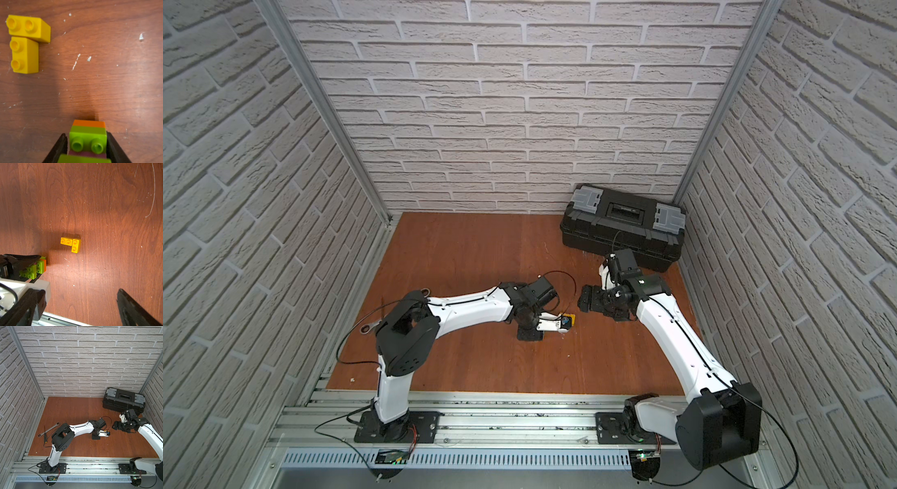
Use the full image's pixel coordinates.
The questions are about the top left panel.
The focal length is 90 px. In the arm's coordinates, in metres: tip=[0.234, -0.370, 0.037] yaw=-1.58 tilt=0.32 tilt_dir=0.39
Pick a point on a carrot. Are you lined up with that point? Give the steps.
Carrot: at (87, 139)
Spot straight below the gripper: (86, 135)
Offset right in the picture: about 0.003 m
Offset up in the picture: about 0.009 m, ignoring height (the point only appears below the landing spot because of the viewpoint)
Picture right, in the arm's axes = (cos(yaw), sin(yaw)) = (cos(-1.58), sin(-1.58)) = (-0.009, -1.000)
Picture up, in the arm's axes = (-sin(yaw), cos(yaw)) = (1.000, -0.009)
Move = offset right * picture right + offset up * picture up = 0.003 * (-0.009, -1.000) + 0.009 * (1.000, -0.009) = (0.009, -0.003) m
Goal = tip + move = (0.234, -0.370) + (0.009, -0.003) = (0.243, -0.373) m
Length of the move = sqrt(0.009^2 + (-0.003)^2) = 0.009 m
Lined up (within 0.02 m)? 0.009 < 0.02, so yes
